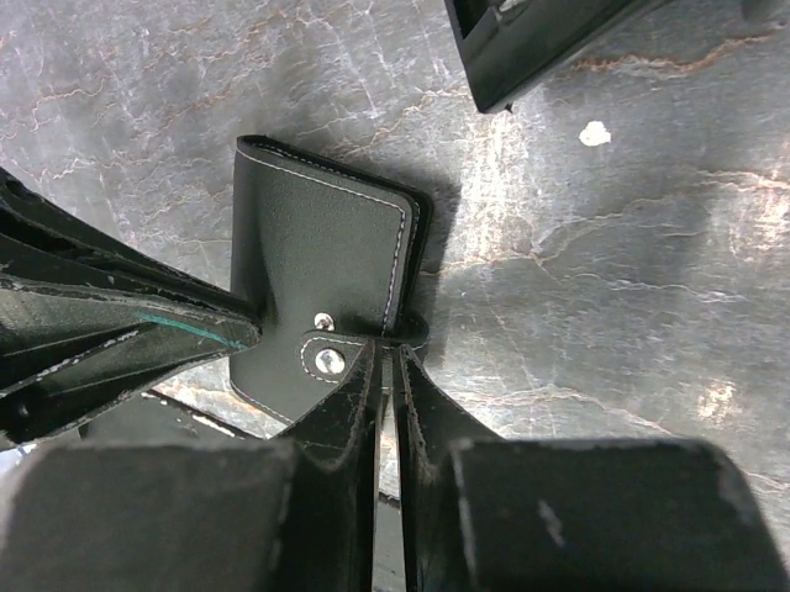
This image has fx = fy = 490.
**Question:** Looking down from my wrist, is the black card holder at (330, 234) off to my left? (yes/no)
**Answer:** Yes.

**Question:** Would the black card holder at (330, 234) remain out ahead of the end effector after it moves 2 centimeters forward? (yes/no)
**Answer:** Yes.

